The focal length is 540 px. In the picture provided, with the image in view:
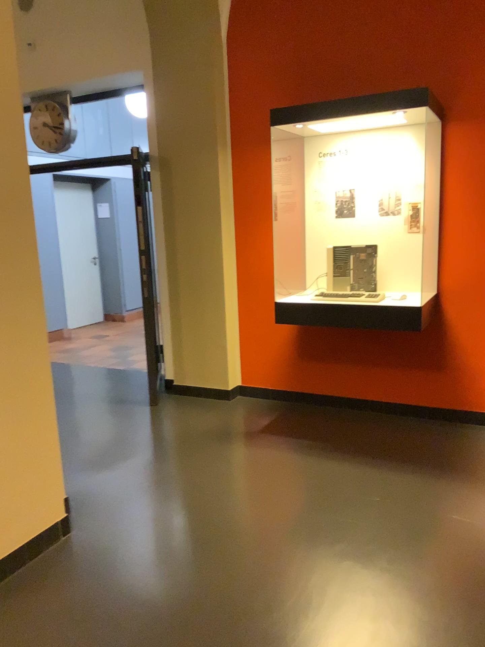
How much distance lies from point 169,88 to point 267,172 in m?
1.02

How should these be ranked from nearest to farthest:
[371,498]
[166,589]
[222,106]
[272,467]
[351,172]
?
[166,589]
[371,498]
[272,467]
[351,172]
[222,106]

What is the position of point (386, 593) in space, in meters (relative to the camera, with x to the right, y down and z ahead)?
(0.55, 1.04, 2.03)

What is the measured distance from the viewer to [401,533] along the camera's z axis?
7.88ft

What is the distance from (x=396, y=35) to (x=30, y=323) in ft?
9.42

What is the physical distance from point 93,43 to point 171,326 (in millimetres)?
2396

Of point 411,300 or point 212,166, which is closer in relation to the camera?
point 411,300

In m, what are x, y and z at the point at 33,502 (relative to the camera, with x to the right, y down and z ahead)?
(-0.91, 0.81, 2.35)

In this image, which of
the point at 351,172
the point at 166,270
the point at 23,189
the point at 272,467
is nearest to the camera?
the point at 23,189

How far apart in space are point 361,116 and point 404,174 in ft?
1.85

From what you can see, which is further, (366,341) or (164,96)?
(164,96)

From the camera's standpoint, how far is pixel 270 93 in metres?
3.89

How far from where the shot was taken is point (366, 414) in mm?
3854

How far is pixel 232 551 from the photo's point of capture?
2334 millimetres

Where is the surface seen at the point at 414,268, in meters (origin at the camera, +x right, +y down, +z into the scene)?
(1.17, -0.33, 3.63)

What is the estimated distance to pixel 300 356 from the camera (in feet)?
13.7

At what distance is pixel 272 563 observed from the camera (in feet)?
7.34

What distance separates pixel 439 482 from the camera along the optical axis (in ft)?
9.30

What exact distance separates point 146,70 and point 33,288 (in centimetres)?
275

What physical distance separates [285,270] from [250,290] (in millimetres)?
336

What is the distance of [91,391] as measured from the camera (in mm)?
4656

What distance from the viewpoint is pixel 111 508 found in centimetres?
273

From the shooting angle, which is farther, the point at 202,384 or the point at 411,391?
the point at 202,384
